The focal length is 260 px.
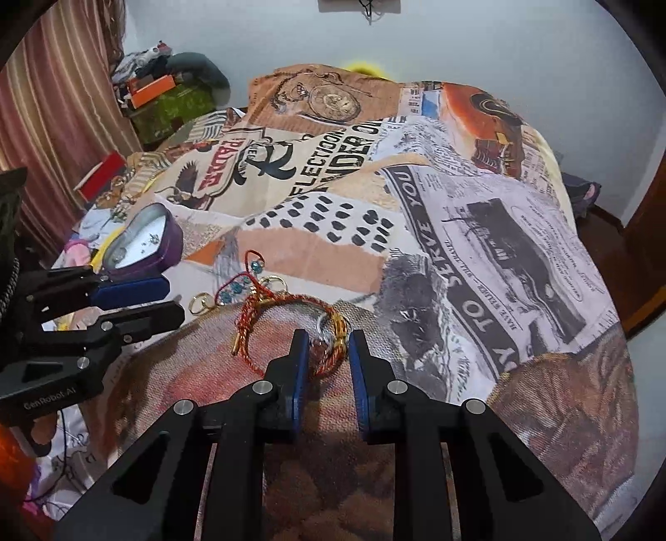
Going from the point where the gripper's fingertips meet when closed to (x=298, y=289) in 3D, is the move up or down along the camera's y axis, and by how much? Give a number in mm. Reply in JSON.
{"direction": "up", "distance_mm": 28}

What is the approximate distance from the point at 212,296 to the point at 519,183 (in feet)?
1.254

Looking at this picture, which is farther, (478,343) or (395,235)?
(395,235)

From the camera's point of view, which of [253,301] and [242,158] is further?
[242,158]

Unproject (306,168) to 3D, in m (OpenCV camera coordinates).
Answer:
(-0.022, -0.130, 0.293)

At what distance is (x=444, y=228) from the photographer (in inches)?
8.17

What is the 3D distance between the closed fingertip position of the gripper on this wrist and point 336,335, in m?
0.009

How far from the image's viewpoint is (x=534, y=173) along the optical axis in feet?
1.135

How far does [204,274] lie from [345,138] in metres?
0.274

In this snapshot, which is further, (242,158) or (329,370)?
(242,158)

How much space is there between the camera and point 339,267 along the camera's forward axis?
169mm

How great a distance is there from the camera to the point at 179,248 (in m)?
0.238

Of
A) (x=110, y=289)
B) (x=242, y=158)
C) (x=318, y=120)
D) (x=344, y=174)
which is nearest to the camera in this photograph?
(x=110, y=289)

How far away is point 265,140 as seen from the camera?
0.488m

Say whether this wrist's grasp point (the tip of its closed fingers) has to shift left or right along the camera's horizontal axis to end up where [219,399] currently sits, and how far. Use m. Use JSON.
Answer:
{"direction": "left", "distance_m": 0.053}

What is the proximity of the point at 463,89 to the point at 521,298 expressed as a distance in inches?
26.95

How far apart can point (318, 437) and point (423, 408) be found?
50 mm

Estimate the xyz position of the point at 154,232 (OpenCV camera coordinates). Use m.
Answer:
(-0.189, -0.048, 0.238)

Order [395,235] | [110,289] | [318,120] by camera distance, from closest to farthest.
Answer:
[110,289], [395,235], [318,120]

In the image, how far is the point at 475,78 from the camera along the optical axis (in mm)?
842

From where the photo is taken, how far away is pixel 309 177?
286mm

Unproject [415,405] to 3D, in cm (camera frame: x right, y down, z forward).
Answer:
(2.7, 3.9, 6.7)

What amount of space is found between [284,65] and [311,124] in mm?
1103

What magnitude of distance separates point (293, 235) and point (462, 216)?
160 mm

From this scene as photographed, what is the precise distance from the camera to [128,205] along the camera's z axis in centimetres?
61.7

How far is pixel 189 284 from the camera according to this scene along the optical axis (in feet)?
0.567

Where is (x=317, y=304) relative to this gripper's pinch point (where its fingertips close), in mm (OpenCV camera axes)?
(-5, -19, 22)
